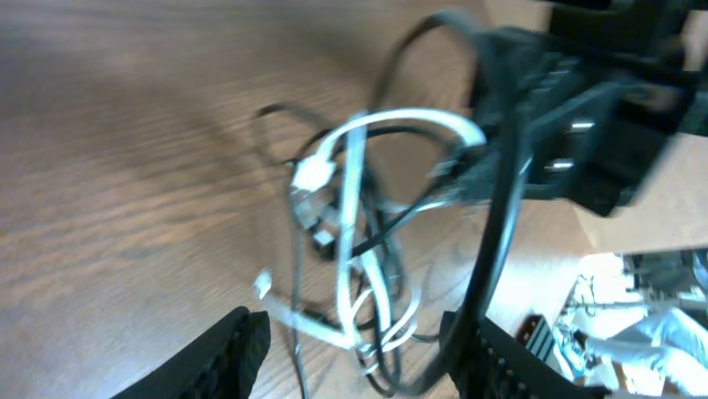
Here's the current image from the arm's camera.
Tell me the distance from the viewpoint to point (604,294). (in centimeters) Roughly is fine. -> 278
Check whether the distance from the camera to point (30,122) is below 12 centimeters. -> no
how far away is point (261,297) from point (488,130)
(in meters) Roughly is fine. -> 0.28
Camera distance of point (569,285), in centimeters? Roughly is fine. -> 76
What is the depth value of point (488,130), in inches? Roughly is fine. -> 6
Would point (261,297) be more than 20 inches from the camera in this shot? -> no
